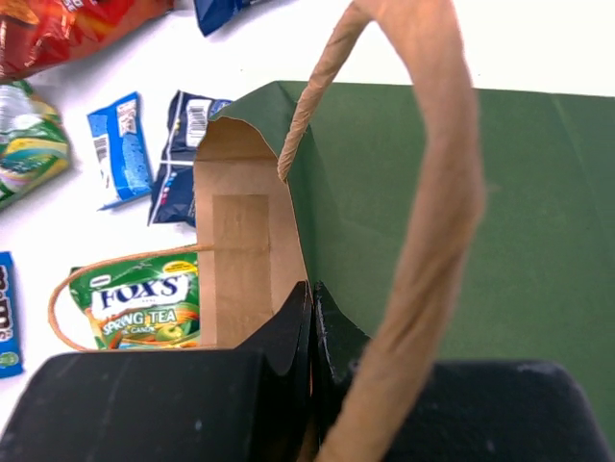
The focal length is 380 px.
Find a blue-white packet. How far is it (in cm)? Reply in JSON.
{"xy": [116, 129], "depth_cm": 41.3}
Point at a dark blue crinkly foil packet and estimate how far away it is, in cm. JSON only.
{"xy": [12, 366], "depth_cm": 38.2}
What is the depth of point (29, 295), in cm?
40.6
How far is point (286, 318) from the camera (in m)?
0.104
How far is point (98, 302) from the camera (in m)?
0.352
